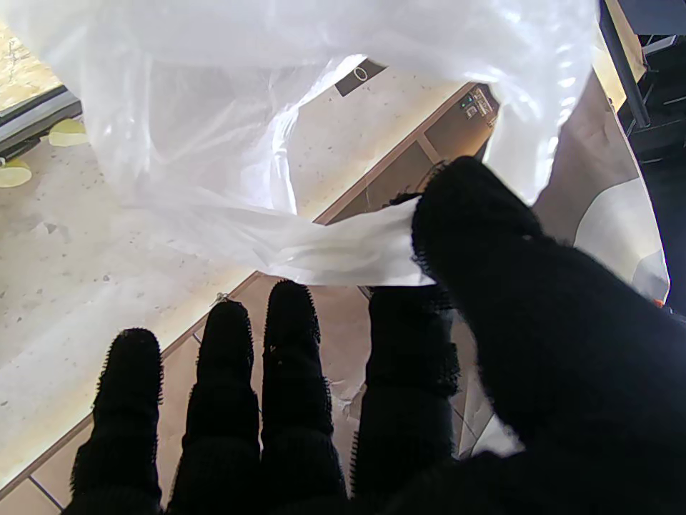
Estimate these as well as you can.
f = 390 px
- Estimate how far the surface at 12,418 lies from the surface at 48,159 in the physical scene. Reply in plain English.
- Approximately 30.0 centimetres.
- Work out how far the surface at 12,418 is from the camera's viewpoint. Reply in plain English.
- About 39.7 centimetres from the camera.
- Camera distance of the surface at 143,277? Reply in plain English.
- 46.9 centimetres from the camera.
